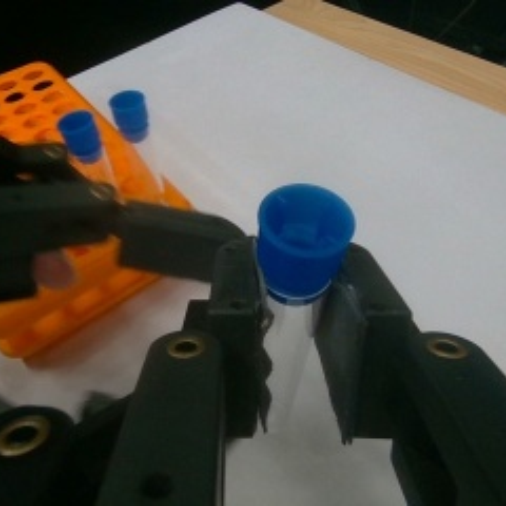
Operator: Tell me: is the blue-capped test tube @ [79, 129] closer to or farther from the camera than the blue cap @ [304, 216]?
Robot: Farther.
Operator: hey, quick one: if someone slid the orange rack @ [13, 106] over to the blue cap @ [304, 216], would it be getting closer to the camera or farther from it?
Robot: Closer.
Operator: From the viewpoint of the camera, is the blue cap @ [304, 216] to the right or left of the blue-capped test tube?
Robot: Right.
